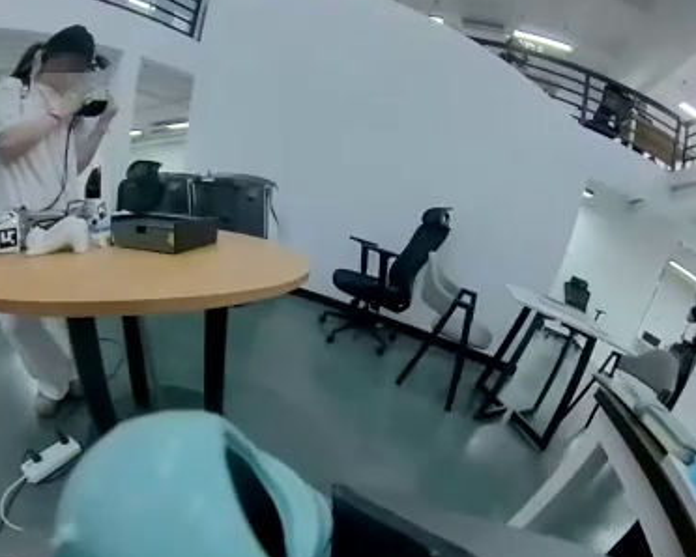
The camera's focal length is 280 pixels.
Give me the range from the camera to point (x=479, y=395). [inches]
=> 68.2 in
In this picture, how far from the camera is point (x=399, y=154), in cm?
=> 223.5 cm
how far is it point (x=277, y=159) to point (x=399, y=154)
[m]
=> 1.026 m
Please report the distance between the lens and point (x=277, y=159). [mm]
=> 2450 mm
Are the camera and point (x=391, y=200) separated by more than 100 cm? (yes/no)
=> yes
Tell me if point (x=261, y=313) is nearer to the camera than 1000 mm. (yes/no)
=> no
